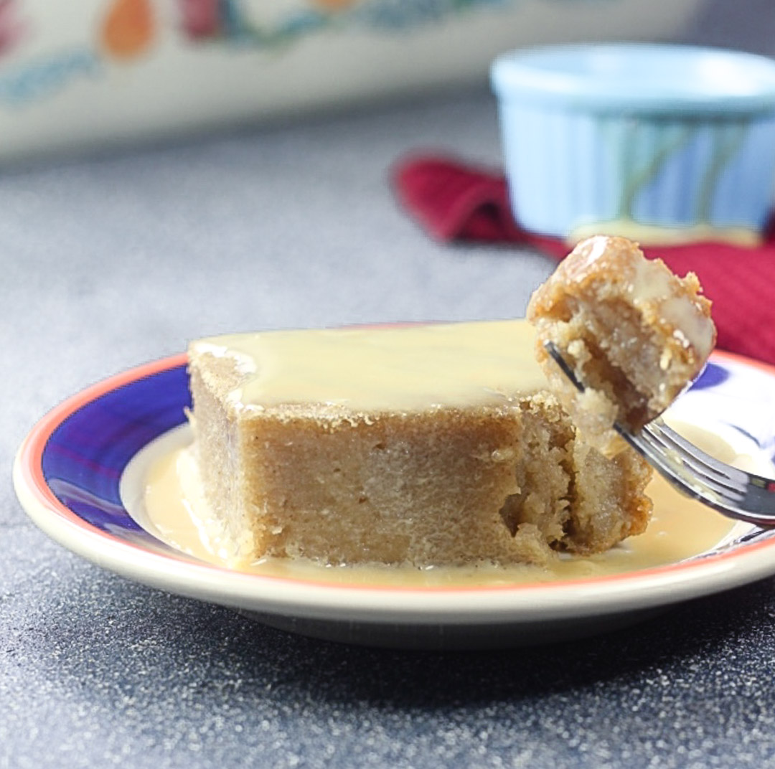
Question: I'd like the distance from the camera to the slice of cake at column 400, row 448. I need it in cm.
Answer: approximately 39.9 cm

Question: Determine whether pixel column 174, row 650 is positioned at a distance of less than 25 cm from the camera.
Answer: no

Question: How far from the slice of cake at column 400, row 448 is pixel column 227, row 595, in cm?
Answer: approximately 5.4 cm

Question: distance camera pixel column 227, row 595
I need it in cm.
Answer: approximately 36.1 cm

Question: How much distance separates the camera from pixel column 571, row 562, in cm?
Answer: approximately 41.1 cm

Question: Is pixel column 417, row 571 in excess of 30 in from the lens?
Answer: no

